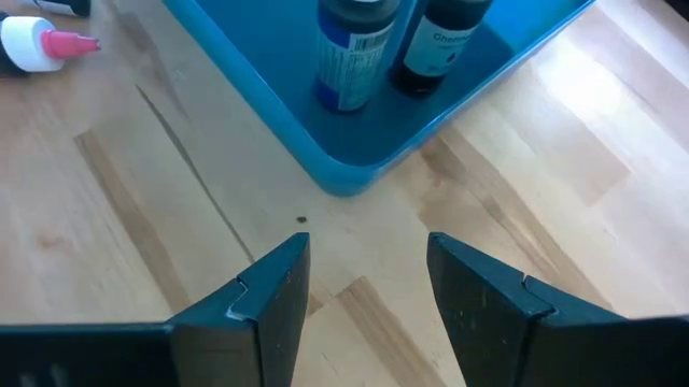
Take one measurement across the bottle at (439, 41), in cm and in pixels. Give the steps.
Real size ≈ 3.1 cm
Edge pixels: (410, 23), (460, 54)
Size in the image = √((460 − 410)² + (54 − 23)²) = 59 px
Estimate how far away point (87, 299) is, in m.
0.167
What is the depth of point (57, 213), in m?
0.178
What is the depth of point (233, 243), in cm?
18.2
